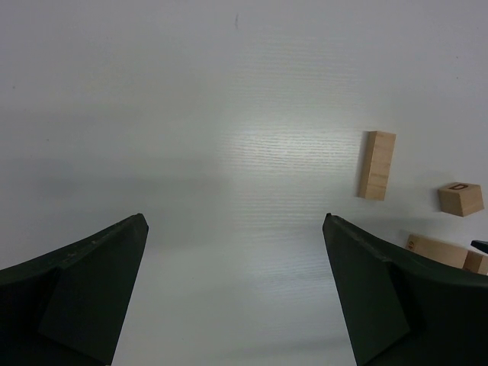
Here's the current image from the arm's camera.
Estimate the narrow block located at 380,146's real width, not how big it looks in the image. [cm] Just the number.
3.0
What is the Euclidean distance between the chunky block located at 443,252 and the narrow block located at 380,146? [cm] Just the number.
15.5
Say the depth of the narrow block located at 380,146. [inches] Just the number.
12.8
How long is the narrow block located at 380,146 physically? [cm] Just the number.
7.4
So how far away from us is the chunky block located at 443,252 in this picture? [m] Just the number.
0.355
